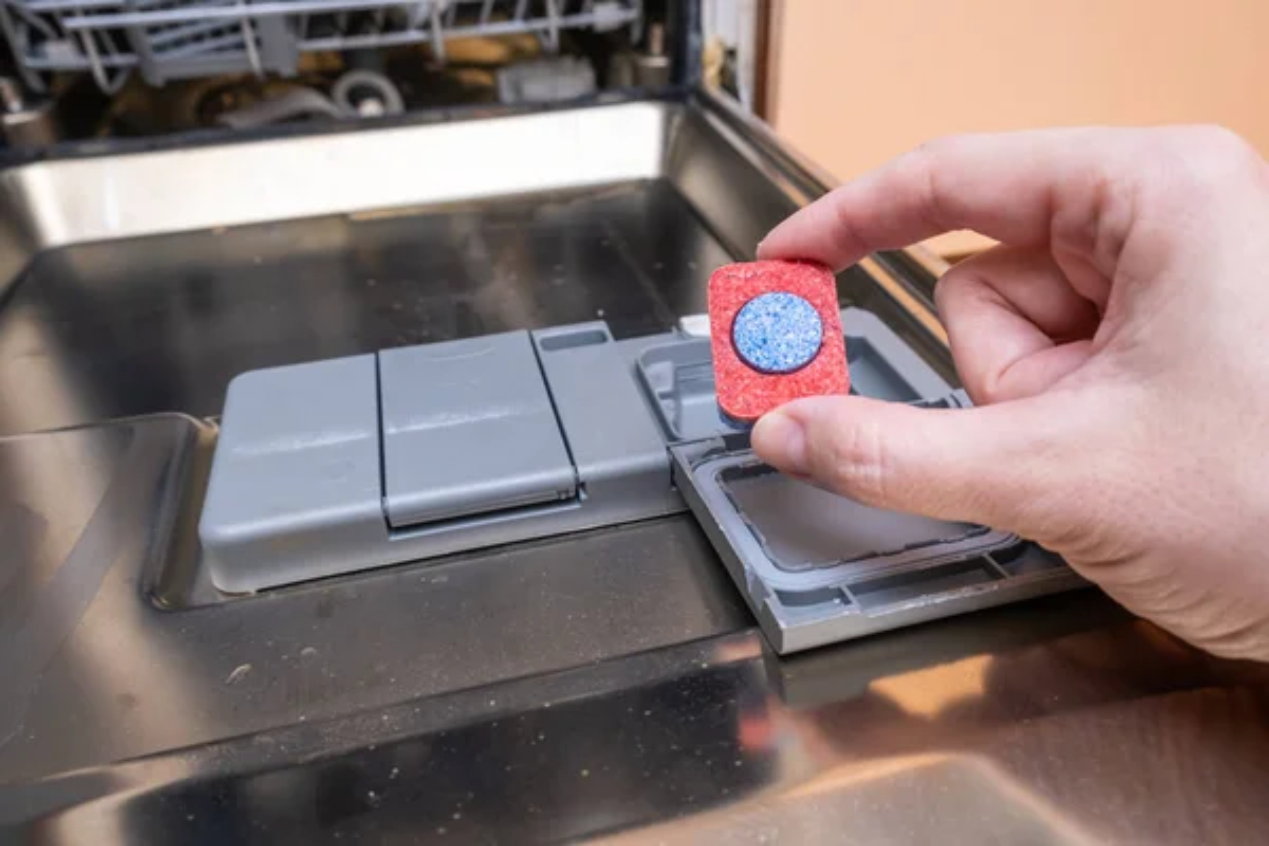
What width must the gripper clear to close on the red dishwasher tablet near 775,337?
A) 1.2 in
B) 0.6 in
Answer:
A
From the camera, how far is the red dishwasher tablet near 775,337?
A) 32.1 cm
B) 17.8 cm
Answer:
A
